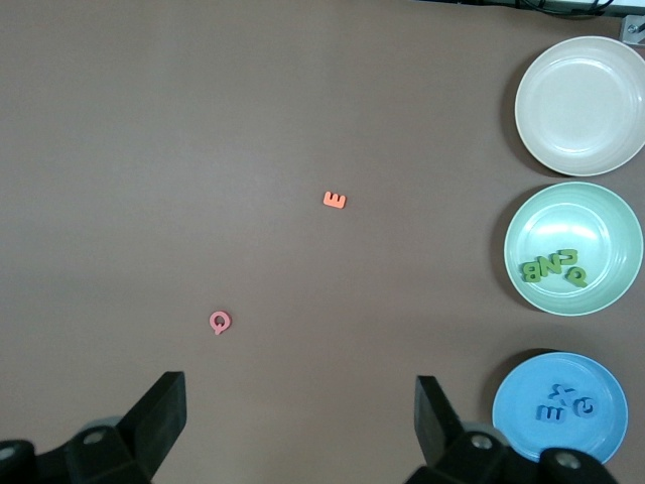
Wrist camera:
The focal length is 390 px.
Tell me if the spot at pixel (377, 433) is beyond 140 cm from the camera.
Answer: No.
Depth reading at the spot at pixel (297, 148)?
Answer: Roughly 61.1 cm.
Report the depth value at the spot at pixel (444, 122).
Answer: Roughly 59.5 cm.
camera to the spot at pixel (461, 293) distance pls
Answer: Roughly 60.9 cm.
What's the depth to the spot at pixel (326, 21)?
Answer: Roughly 59.7 cm.
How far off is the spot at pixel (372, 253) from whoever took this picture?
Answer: Roughly 61.4 cm.
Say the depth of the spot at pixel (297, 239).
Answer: Roughly 62.0 cm.
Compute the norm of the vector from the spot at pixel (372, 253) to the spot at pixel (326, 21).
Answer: Roughly 36.4 cm.
